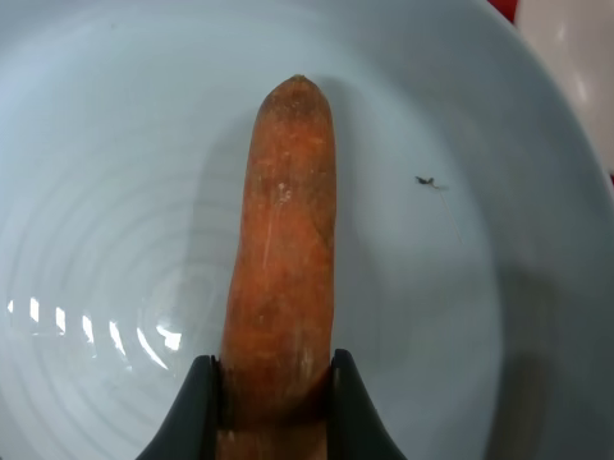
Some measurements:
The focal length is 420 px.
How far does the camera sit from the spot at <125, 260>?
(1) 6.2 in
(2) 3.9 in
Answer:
2
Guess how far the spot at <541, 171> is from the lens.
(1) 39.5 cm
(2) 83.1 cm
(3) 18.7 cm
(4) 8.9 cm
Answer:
4
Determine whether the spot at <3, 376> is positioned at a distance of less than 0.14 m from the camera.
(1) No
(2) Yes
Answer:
2
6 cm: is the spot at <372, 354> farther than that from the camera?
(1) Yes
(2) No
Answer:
1
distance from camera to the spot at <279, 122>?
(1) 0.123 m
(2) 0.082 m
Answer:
2
